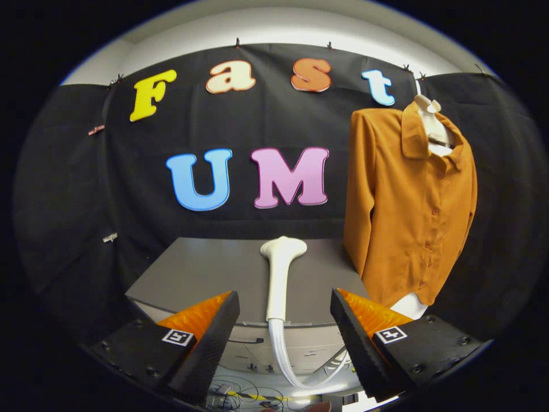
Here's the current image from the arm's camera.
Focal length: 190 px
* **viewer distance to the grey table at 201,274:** 39.0 centimetres
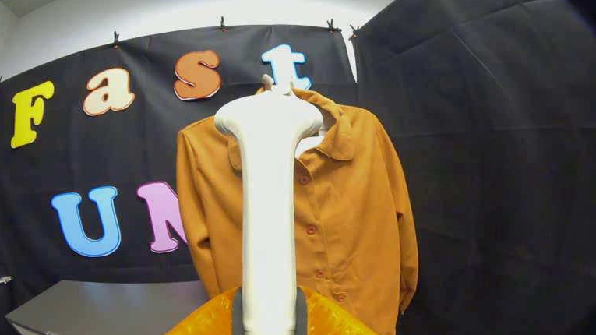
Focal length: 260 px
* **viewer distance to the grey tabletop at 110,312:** 33.7 centimetres
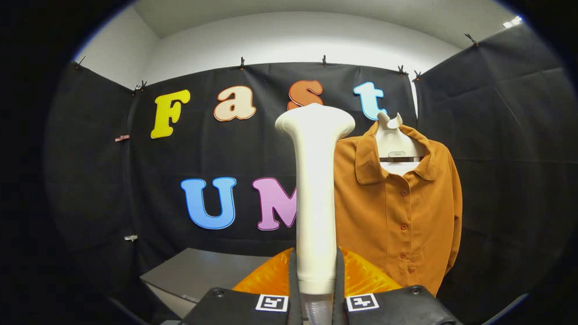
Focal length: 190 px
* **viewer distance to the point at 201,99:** 98.0 centimetres
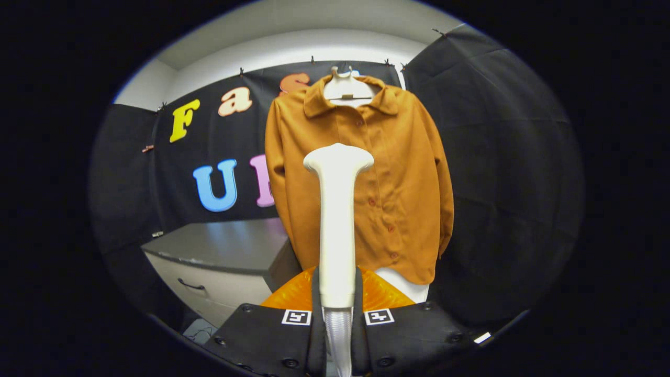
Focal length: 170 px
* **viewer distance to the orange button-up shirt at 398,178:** 37.4 centimetres
